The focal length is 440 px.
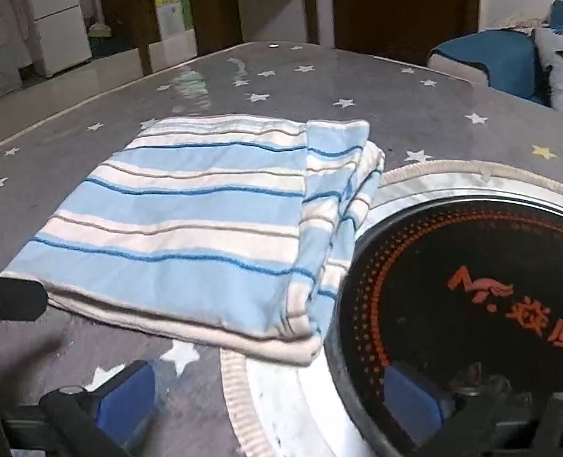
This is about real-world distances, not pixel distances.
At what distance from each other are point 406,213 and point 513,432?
22.7 cm

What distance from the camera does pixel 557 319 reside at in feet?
0.673

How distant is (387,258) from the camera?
10.08 inches

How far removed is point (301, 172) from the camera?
0.286m

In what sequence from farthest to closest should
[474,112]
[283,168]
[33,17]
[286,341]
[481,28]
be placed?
1. [33,17]
2. [481,28]
3. [474,112]
4. [283,168]
5. [286,341]

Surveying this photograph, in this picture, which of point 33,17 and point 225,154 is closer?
point 225,154

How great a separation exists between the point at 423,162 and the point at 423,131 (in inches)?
2.47

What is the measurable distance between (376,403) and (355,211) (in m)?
0.131

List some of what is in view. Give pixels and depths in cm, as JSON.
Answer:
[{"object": "round black cooktop", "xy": [529, 318], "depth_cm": 20.9}]

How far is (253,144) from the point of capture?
12.67 inches

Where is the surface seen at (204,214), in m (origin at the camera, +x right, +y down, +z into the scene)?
(-0.044, -0.008, 0.254)

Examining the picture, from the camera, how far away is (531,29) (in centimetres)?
128.1

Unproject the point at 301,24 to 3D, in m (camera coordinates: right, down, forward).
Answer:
(0.125, -1.219, 2.427)

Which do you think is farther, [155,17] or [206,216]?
[155,17]

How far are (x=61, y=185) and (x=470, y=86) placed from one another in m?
0.467

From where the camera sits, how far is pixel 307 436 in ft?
0.555

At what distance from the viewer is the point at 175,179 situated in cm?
30.3

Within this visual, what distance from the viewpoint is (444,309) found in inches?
8.69
